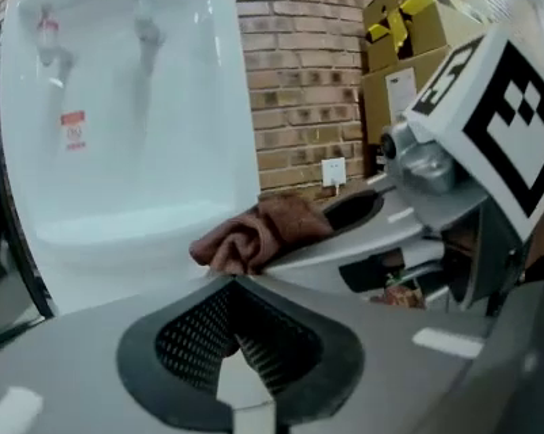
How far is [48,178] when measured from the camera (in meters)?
0.152

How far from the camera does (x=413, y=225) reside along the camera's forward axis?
3.35 inches

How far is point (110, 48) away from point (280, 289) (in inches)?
11.10

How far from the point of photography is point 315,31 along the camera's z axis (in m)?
0.499

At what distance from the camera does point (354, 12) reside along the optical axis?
0.501 m

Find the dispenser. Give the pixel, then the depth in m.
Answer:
(125, 101), 0.159 m

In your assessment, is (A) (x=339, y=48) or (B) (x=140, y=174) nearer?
(B) (x=140, y=174)

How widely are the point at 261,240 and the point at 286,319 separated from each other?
56 mm

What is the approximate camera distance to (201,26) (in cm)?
14.3

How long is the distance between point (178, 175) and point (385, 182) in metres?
0.194

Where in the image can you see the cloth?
(259, 233)

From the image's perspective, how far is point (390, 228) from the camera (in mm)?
93

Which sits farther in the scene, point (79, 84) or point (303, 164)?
point (303, 164)

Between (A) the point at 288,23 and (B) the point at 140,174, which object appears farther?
(A) the point at 288,23

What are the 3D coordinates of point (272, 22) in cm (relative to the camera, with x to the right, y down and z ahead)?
(2.8, -58.8, 45.6)

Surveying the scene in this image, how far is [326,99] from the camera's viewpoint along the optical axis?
0.593m

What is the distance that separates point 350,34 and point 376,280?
31.86 inches

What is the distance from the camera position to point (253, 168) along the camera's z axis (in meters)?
0.202

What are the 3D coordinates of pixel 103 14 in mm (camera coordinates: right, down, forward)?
(-184, -226, 108)
